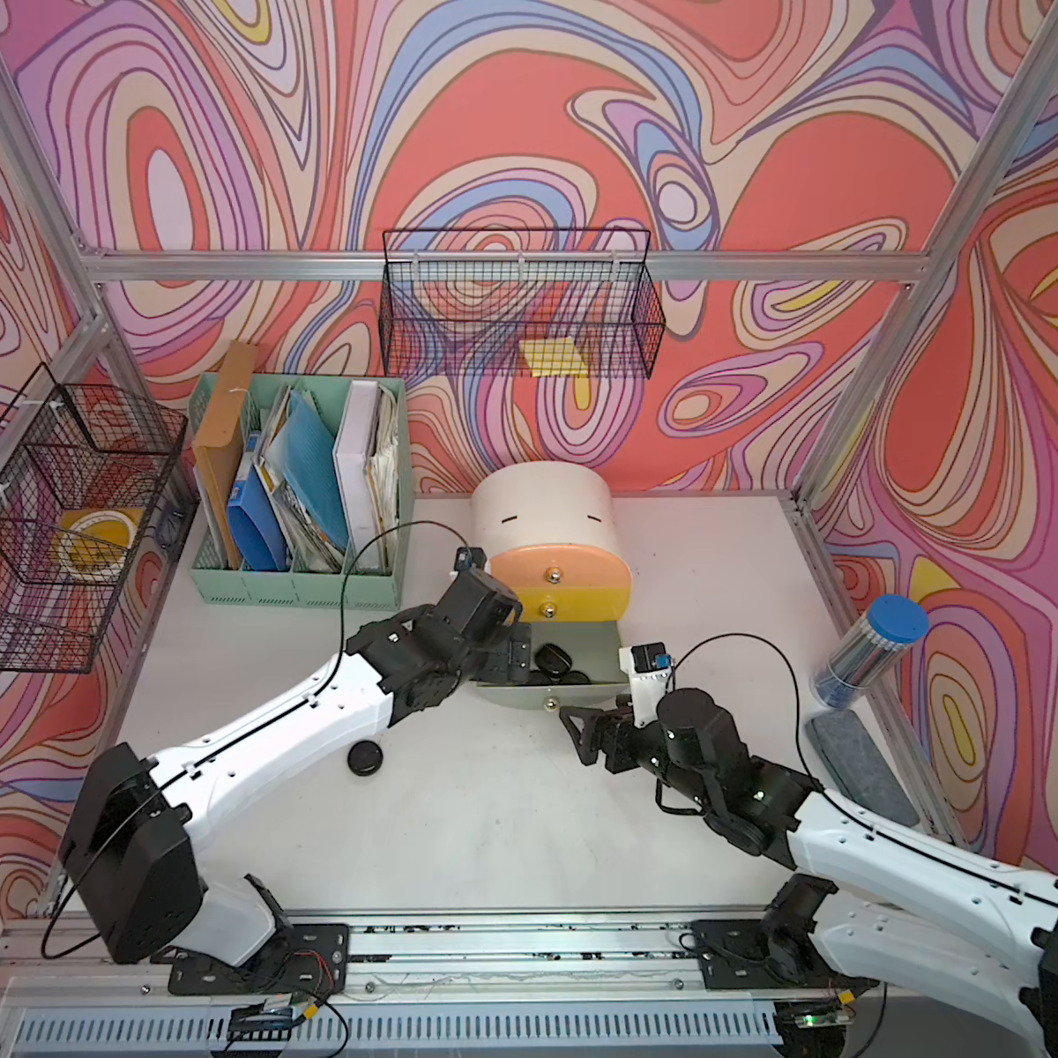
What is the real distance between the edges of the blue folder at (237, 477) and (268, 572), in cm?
15.7
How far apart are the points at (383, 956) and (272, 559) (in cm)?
56.2
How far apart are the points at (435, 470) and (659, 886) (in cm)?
77.2
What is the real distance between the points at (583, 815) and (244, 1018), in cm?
46.2
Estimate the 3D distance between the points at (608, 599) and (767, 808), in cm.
36.6
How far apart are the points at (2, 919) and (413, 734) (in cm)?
53.2
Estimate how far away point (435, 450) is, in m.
1.194
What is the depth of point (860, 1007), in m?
0.717
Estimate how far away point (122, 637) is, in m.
1.043
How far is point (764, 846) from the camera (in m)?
0.591
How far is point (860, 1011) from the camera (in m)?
0.714
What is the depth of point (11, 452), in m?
0.743
